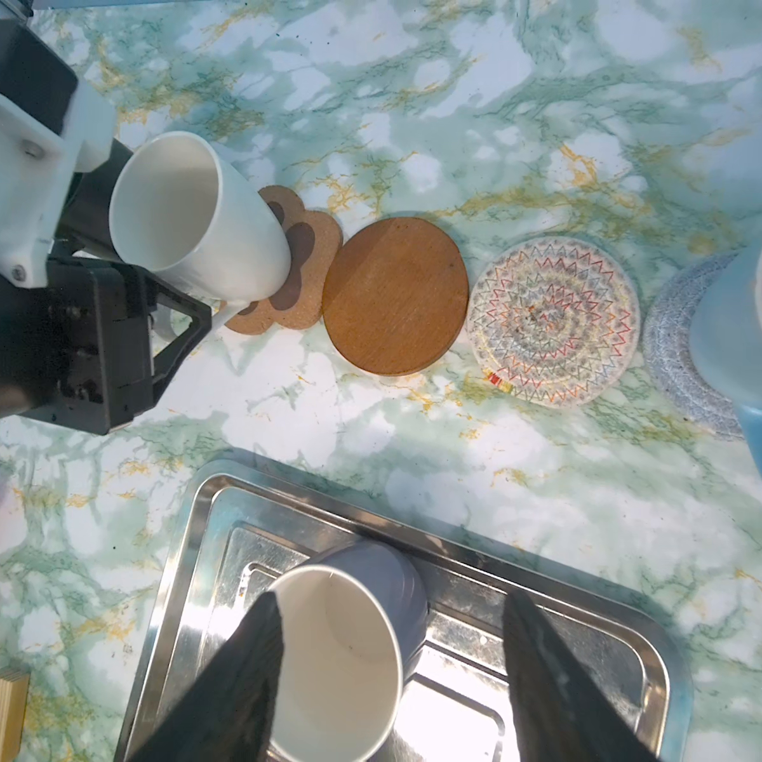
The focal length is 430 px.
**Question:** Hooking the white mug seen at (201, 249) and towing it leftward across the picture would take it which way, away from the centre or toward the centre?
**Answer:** Away from the centre

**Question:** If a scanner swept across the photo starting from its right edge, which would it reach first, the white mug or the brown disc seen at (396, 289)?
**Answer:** The brown disc

